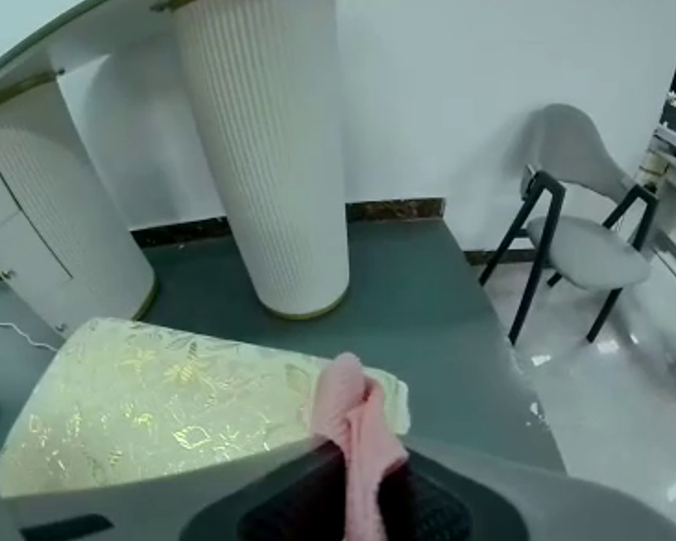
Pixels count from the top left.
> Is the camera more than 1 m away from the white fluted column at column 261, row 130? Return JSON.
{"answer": false}
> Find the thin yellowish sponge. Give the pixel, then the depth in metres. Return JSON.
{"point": null, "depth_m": null}
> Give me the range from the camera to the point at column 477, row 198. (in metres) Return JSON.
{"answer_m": 1.046}
